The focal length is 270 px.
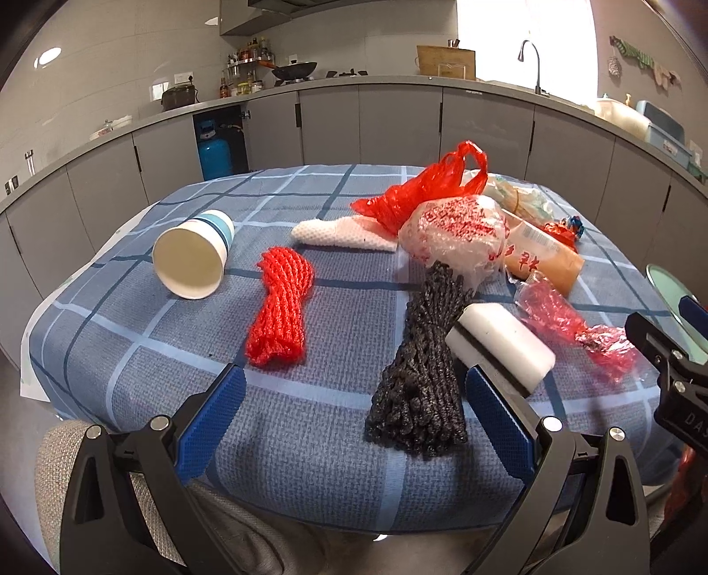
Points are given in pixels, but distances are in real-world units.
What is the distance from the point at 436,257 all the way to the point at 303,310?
0.106 meters

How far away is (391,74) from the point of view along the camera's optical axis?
138.9cm

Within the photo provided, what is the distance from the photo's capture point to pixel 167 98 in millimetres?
1099

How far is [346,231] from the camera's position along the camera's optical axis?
27.2cm

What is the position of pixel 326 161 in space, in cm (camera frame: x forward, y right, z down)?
(145.4, -16.1, -75.1)

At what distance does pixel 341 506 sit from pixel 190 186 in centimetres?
67.3

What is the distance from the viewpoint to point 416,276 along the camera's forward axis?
0.235 meters

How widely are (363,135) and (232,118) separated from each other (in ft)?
3.365

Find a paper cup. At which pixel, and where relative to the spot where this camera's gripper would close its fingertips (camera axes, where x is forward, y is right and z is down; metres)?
(193, 254), offset (0.075, -0.139, -0.066)

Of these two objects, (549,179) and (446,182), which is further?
(549,179)

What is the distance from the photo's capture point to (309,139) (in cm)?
140.8

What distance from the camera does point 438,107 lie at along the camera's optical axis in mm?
1010

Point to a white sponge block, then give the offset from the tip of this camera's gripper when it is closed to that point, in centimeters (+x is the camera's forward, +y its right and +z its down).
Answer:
[502, 345], offset (-0.7, 7.6, -0.7)

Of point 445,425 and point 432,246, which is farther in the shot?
point 432,246

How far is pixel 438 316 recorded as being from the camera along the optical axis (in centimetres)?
15.5

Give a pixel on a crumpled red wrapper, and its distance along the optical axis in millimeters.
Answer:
(571,327), 146 millimeters

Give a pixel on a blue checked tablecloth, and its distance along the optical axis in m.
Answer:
(133, 345), 0.171 m

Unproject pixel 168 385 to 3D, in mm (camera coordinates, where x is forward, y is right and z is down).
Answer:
(147, -128, 65)

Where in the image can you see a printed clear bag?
(460, 235)

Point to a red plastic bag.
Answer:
(421,195)

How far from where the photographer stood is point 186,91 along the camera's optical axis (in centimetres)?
113.0

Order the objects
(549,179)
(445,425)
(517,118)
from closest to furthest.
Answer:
(445,425) → (517,118) → (549,179)

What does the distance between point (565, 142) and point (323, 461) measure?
138.3 centimetres
